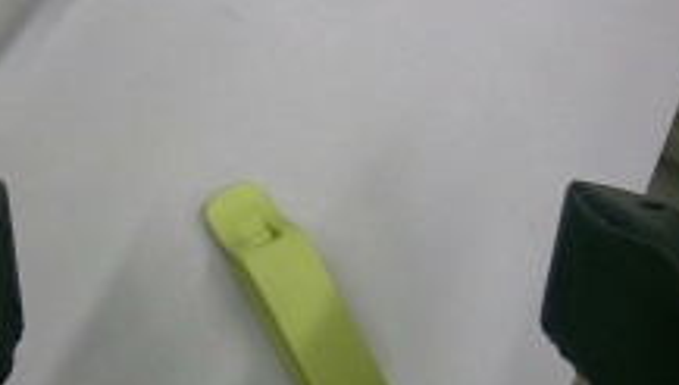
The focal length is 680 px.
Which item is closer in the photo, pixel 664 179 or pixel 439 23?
pixel 439 23

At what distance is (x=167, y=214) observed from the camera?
4.97 inches

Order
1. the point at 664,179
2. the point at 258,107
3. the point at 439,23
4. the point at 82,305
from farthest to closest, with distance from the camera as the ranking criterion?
1. the point at 664,179
2. the point at 439,23
3. the point at 258,107
4. the point at 82,305

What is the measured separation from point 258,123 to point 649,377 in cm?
8.3

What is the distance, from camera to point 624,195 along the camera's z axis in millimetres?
98

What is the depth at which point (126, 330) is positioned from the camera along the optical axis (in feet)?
0.39

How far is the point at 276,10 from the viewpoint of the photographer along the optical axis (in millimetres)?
147

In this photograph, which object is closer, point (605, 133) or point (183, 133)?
point (183, 133)

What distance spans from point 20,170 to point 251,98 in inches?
1.89

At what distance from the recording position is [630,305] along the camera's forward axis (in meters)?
0.09

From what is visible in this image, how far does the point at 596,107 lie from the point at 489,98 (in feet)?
0.09

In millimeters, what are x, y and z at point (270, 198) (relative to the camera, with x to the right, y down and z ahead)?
(-13, 1, 128)

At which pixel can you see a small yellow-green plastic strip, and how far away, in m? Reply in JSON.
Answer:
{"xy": [320, 342], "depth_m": 0.121}

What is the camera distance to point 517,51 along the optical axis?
0.543 ft

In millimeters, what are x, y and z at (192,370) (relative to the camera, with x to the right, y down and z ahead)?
(-27, 33, 119)

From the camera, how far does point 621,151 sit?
0.17 metres

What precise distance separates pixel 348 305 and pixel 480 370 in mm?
30

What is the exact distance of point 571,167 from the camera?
6.38 inches
